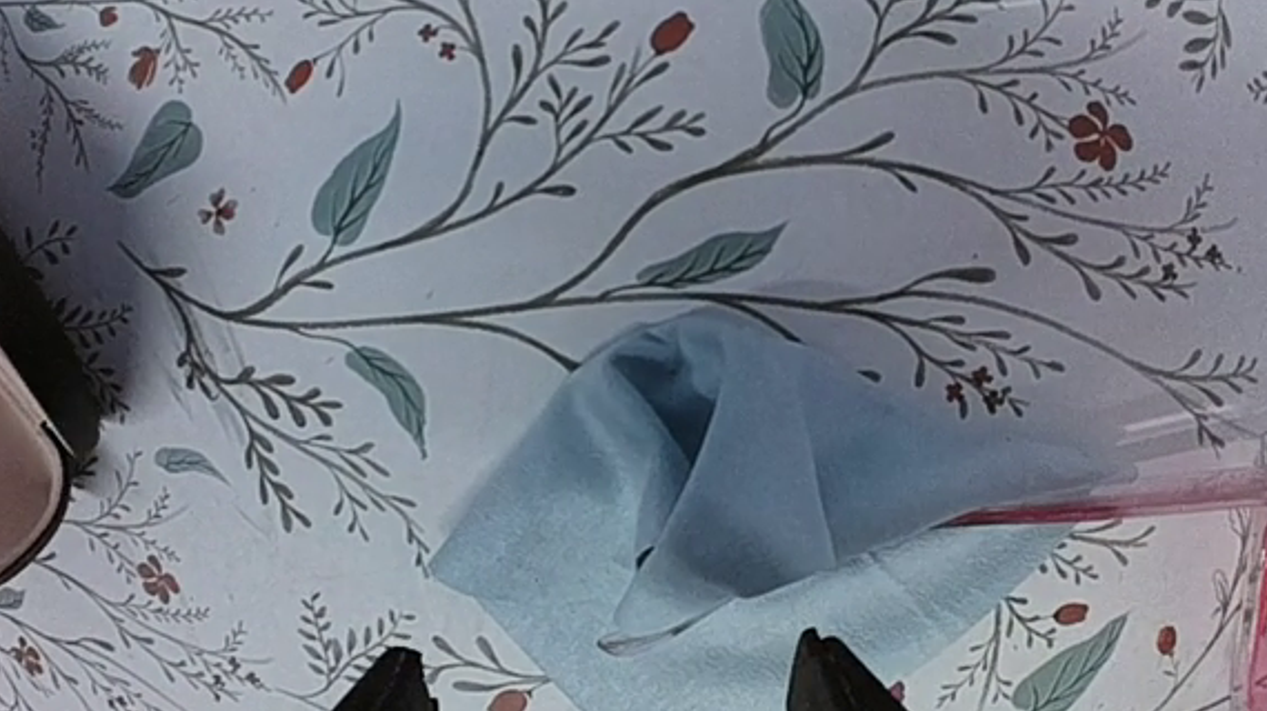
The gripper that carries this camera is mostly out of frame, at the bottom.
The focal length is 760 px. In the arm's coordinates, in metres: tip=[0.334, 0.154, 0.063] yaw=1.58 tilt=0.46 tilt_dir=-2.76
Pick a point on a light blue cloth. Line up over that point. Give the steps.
Light blue cloth: at (710, 443)
Spot straight below the gripper: (655, 553)
Offset right in the image ≈ 0.011 m
Offset up in the image ≈ 0.026 m
Image right, in the arm's axes = (cos(yaw), sin(yaw)) = (cos(1.58), sin(1.58)) = (-0.009, 1.000)
Image up, in the arm's axes = (-sin(yaw), cos(yaw)) = (-1.000, -0.009)
Move = offset right × image right + offset up × image up = 0.011 × (-0.009, 1.000) + 0.026 × (-1.000, -0.009) = (-0.026, 0.011) m
Target = tip + move = (0.334, 0.154) + (-0.026, 0.011) = (0.308, 0.165) m
Length of the move = √((-0.026)² + 0.011²) = 0.028 m
Already lined up (within 0.02 m)? 0.028 ≥ 0.02, so no
